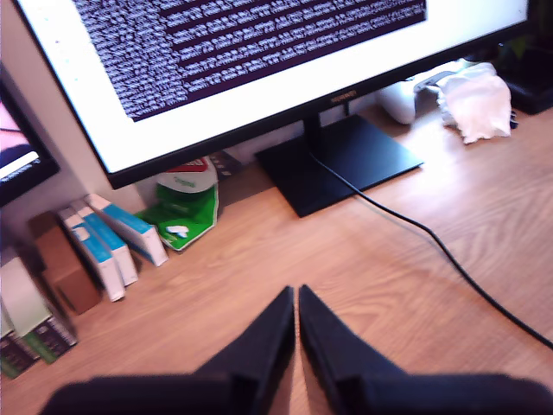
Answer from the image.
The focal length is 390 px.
Question: In this picture, how far from the camera is the spot at (310, 372) in cm?
Answer: 10.4 cm

Question: Please report the distance between the lens and the spot at (318, 347). Answer in cm.
Answer: 9.0 cm

Question: Is the spot at (285, 319) more in the foreground than the spot at (428, 181)? Write 1 for yes and 0 for no.
Answer: 1

Question: Please report the distance between the lens and the spot at (204, 295). Answer in cm.
Answer: 42.1 cm

Question: Distance of the spot at (420, 366) from the lens in cm?
Answer: 31.7 cm

Question: please estimate depth for the spot at (349, 341)
Answer in cm.
Answer: 9.2 cm

Question: Length of the straight line joining the spot at (349, 341) and the spot at (420, 366) in cm?
Answer: 26.0 cm

